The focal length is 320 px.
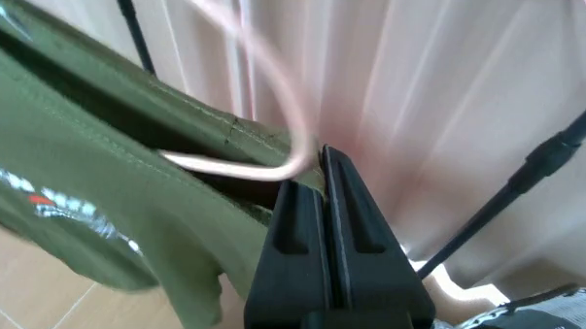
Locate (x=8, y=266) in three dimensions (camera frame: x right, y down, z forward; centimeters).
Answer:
(-92.1, 33.0, 100.7)

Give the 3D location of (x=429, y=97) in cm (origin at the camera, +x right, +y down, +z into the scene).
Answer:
(25.1, -12.4, 57.8)

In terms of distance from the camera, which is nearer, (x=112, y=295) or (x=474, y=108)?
(x=474, y=108)

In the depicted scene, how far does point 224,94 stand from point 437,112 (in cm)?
51.4

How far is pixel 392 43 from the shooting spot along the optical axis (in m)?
0.530

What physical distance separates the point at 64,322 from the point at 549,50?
1.310 m

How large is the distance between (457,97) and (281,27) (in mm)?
346

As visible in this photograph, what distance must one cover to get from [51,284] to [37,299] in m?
0.051

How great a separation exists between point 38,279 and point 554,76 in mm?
1397

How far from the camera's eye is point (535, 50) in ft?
1.460

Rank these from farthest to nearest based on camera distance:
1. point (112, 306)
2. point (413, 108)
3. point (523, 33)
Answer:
point (112, 306) → point (413, 108) → point (523, 33)

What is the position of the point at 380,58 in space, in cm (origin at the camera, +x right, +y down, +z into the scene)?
(15.6, -18.9, 56.0)

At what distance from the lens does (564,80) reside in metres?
0.455

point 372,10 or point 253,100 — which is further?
point 253,100

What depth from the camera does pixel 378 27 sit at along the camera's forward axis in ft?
1.709

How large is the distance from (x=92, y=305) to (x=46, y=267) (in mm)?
220

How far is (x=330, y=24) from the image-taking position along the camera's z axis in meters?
0.555

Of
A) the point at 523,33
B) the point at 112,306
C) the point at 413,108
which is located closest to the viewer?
the point at 523,33

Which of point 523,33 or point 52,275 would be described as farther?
point 52,275

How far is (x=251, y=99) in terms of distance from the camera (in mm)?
840

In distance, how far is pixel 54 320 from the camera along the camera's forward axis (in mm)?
926

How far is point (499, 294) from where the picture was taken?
789 mm

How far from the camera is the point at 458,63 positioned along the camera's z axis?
510 mm
